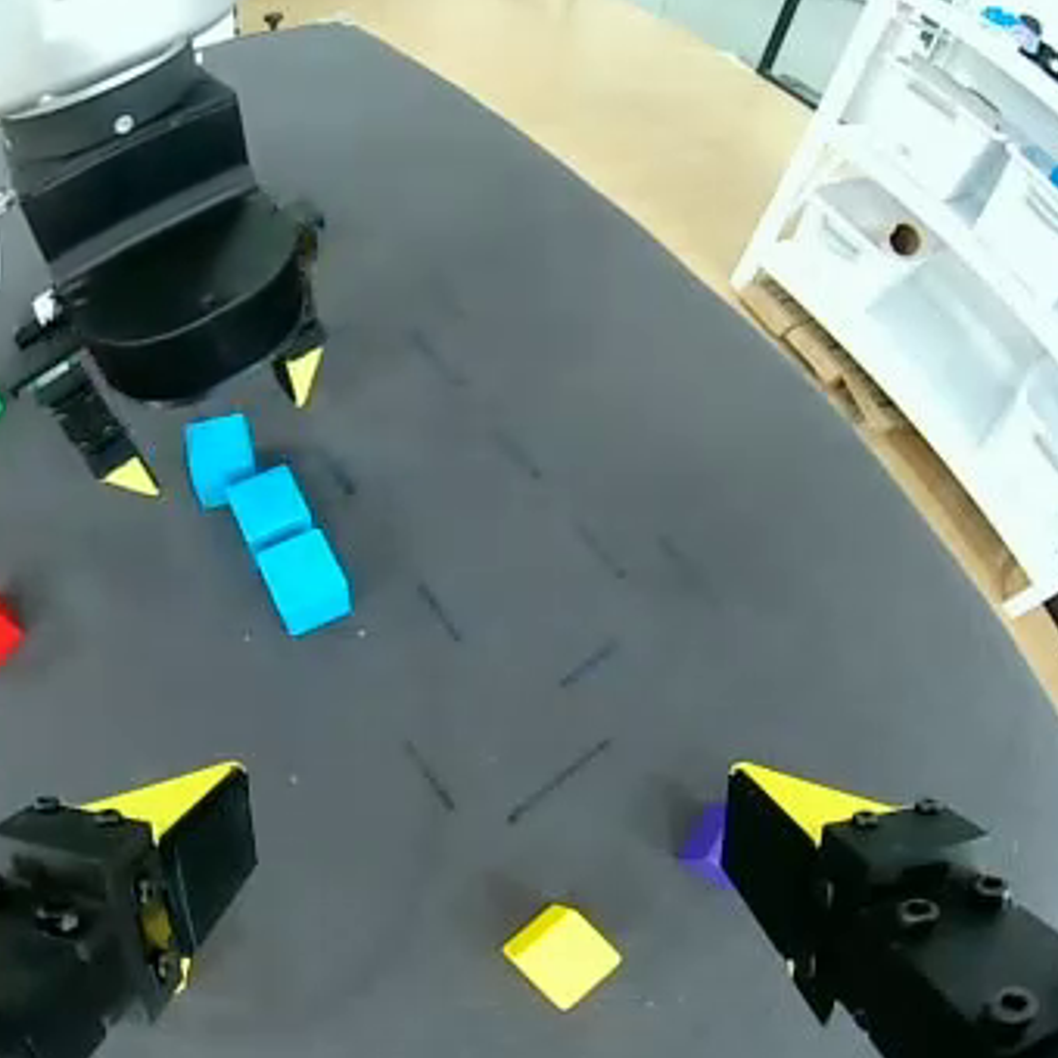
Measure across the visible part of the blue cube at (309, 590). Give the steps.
True size ≈ 3.9 cm
Opposite edges: (286, 539), (325, 624)
Size in the image = √((325 − 286)² + (624 − 539)²) = 94 px
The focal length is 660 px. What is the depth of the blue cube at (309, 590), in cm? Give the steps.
Distance from the camera = focal length × true size ÷ size in the image = 660 × 3.9 ÷ 94 = 27.4 cm
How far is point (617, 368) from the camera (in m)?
0.38
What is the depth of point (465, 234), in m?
0.41
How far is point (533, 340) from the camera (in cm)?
37.6
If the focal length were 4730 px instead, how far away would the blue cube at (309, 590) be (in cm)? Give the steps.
Distance from the camera = focal length × true size ÷ size in the image = 4730 × 3.9 ÷ 94 = 196.2 cm
